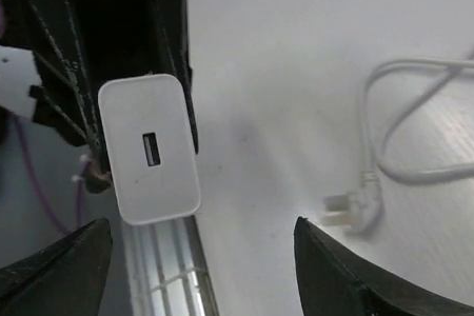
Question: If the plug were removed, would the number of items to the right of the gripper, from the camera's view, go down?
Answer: yes

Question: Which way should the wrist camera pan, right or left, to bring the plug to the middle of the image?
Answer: right

